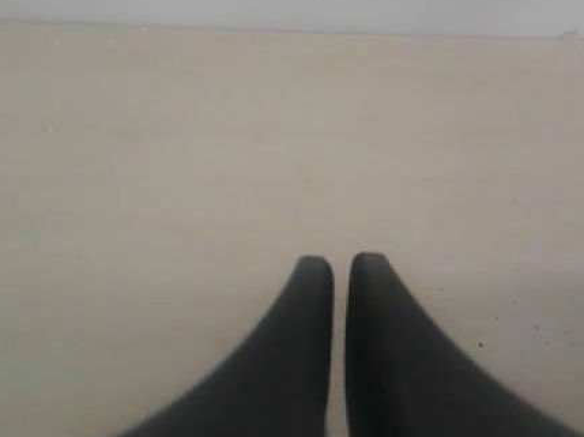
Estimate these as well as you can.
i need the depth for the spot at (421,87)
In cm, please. 59.2
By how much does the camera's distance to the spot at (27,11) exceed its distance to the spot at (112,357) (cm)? 30.4
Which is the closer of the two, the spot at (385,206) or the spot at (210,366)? spot at (210,366)
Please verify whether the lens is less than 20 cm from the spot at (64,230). no
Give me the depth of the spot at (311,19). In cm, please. 66.3
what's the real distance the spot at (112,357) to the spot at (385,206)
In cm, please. 19.7
